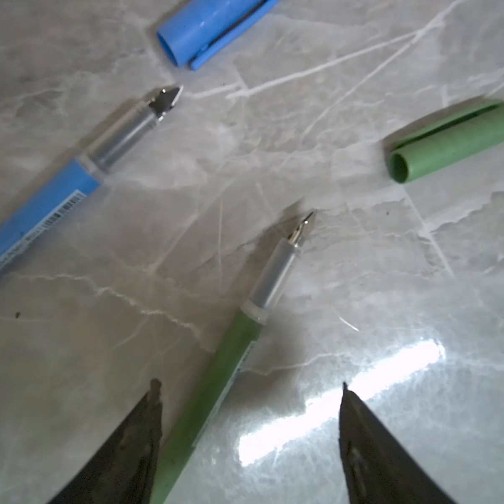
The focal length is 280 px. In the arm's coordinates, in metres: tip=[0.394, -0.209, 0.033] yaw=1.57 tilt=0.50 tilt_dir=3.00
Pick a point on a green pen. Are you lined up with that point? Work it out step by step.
Green pen: pixel (241, 332)
Going straight down, the gripper lands at: (246, 382)
Gap right in the picture ≈ -0.002 m
Gap up in the picture ≈ 0.022 m
Picture right, in the arm's axes = (cos(yaw), sin(yaw)) = (cos(1.57), sin(1.57)) = (0.001, 1.000)
Picture up, in the arm's axes = (-sin(yaw), cos(yaw)) = (-1.000, 0.001)
Move = gap right × picture right + gap up × picture up = -0.002 × (0.001, 1.000) + 0.022 × (-1.000, 0.001) = (-0.022, -0.002) m
New position = tip + move = (0.394, -0.209) + (-0.022, -0.002) = (0.372, -0.211) m
Distance to move = √((-0.022)² + (-0.002)²) = 0.022 m
Lined up (within 0.02 m)? 0.022 ≥ 0.02, so no
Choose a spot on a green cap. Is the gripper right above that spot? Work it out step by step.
Green cap: pixel (460, 144)
Going straight down, the gripper lands at: (246, 382)
Gap right in the picture ≈ 0.084 m
Gap up in the picture ≈ 0.090 m
Picture right, in the arm's axes = (cos(yaw), sin(yaw)) = (cos(1.57), sin(1.57)) = (0.001, 1.000)
Picture up, in the arm's axes = (-sin(yaw), cos(yaw)) = (-1.000, 0.001)
Move = gap right × picture right + gap up × picture up = 0.084 × (0.001, 1.000) + 0.090 × (-1.000, 0.001) = (-0.090, 0.084) m
New position = tip + move = (0.394, -0.209) + (-0.090, 0.084) = (0.304, -0.125) m
Distance to move = √((-0.090)² + 0.084²) = 0.123 m
Lined up (within 0.02 m)? 0.123 ≥ 0.02, so no
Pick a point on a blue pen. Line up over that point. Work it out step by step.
Blue pen: pixel (1, 244)
Going straight down, the gripper lands at: (246, 382)
Gap right in the picture ≈ -0.085 m
Gap up in the picture ≈ 0.053 m
Picture right, in the arm's axes = (cos(yaw), sin(yaw)) = (cos(1.57), sin(1.57)) = (0.001, 1.000)
Picture up, in the arm's axes = (-sin(yaw), cos(yaw)) = (-1.000, 0.001)
Move = gap right × picture right + gap up × picture up = -0.085 × (0.001, 1.000) + 0.053 × (-1.000, 0.001) = (-0.053, -0.085) m
New position = tip + move = (0.394, -0.209) + (-0.053, -0.085) = (0.341, -0.294) m
Distance to move = √((-0.053)² + (-0.085)²) = 0.100 m
Lined up already (within 0.02 m)? 0.100 ≥ 0.02, so no
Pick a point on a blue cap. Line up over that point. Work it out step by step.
Blue cap: pixel (211, 26)
Going straight down, the gripper lands at: (246, 382)
Gap right in the picture ≈ -0.013 m
Gap up in the picture ≈ 0.126 m
Picture right, in the arm's axes = (cos(yaw), sin(yaw)) = (cos(1.57), sin(1.57)) = (0.001, 1.000)
Picture up, in the arm's axes = (-sin(yaw), cos(yaw)) = (-1.000, 0.001)
Move = gap right × picture right + gap up × picture up = -0.013 × (0.001, 1.000) + 0.126 × (-1.000, 0.001) = (-0.126, -0.013) m
New position = tip + move = (0.394, -0.209) + (-0.126, -0.013) = (0.268, -0.222) m
Distance to move = √((-0.126)² + (-0.013)²) = 0.127 m
Lined up already (within 0.02 m)? 0.127 ≥ 0.02, so no
